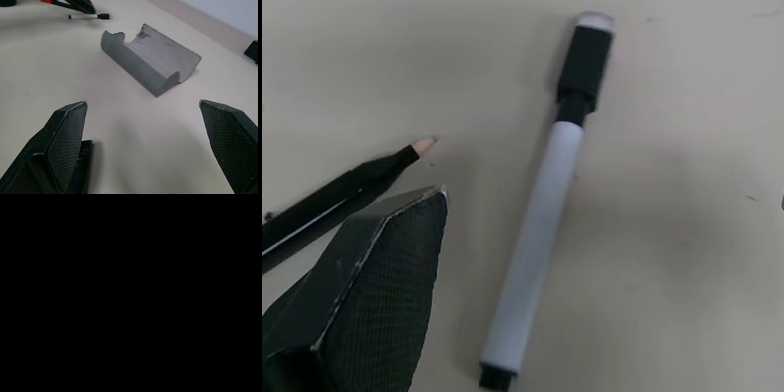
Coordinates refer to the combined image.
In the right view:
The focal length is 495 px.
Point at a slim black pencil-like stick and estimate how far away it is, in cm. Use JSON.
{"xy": [311, 220], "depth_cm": 13.8}
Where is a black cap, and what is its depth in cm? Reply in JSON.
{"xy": [585, 65], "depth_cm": 15.6}
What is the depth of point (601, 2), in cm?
17.4
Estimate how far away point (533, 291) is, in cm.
12.9
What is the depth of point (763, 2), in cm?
17.5
